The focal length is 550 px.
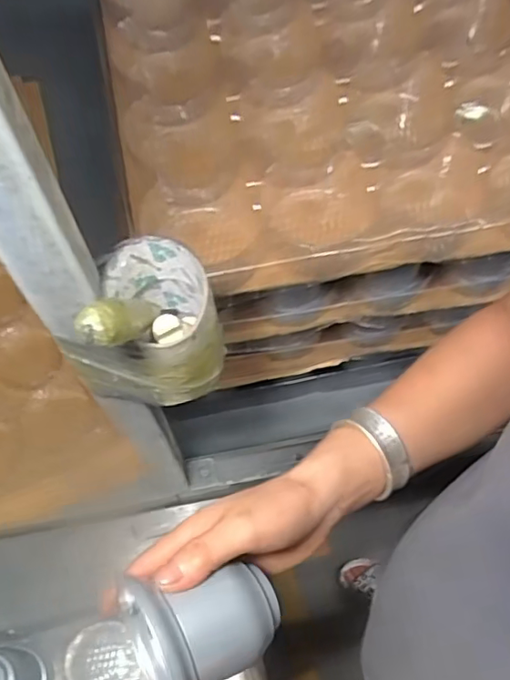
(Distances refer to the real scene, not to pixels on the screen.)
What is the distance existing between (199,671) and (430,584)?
7.30 inches

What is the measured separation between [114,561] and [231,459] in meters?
0.209

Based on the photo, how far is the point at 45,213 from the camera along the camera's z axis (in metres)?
0.321

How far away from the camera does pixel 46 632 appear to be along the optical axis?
2.070ft

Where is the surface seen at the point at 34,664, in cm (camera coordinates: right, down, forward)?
(-28.0, 40.7, 59.9)

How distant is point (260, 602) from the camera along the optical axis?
0.997 ft

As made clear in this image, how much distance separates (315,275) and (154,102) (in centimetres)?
25.0

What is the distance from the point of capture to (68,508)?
708 mm

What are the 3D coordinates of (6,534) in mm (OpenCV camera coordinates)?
(-333, 268, 695)

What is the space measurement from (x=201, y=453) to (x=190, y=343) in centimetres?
37.0

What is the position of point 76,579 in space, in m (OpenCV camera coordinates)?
(-0.240, 0.325, 0.673)

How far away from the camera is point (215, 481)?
0.703 metres

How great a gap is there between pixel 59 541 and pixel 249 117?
1.798ft

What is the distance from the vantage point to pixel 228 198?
0.610 meters

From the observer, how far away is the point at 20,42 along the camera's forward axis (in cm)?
115.0

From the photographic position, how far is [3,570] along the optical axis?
673 mm

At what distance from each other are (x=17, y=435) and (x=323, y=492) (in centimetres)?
53.5

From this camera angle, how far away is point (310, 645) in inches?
48.22
